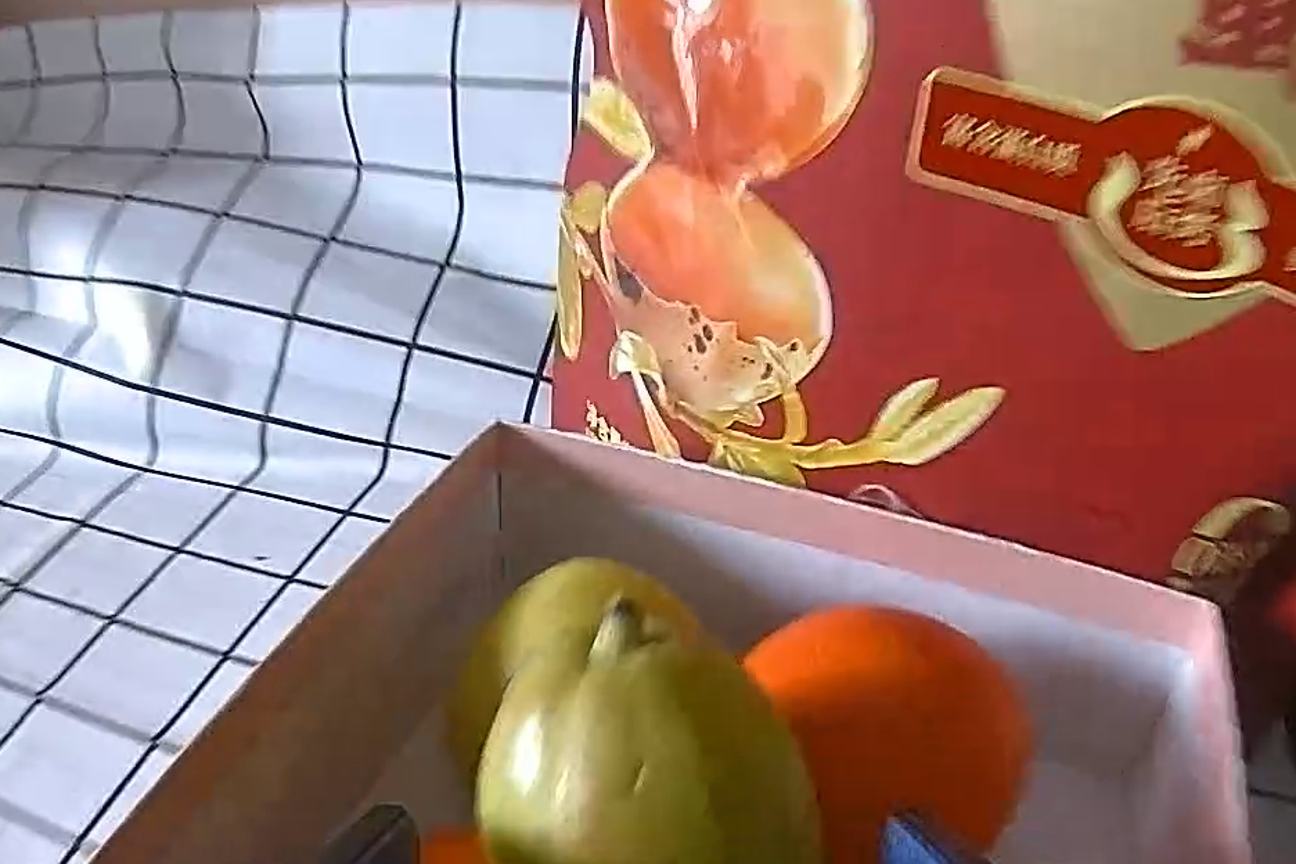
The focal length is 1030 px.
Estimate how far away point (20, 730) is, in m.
0.260
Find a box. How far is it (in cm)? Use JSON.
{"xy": [330, 733], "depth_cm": 21.6}
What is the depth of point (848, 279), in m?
0.232
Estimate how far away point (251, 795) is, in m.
0.194
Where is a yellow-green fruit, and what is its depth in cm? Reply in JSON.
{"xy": [645, 807], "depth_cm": 14.6}
